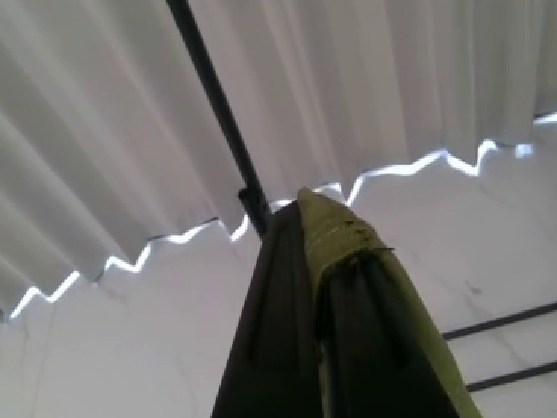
How far away does the surface at <28, 53> sit from the point where this was shot?
From the lens, the surface at <28, 53> is about 123 centimetres away.

Depth to the surface at <489, 283>, please.
The camera sees the surface at <489, 283> at a depth of 132 centimetres.

What's nearer the camera in this picture, the surface at <528, 226> or the surface at <371, 188>?
Looking at the surface at <528, 226> and the surface at <371, 188>, what sits nearer the lens is the surface at <528, 226>.

Looking at this photo, is the surface at <14, 73> farther from the camera than the surface at <364, 208>?
no

How far does the camera sit from the surface at <14, 88>?
Along the camera's viewing axis, the surface at <14, 88> is 127 centimetres out.

For the log: distance between the surface at <14, 73> and the surface at <489, 283>?
The surface at <14, 73> and the surface at <489, 283> sit about 137 centimetres from each other.

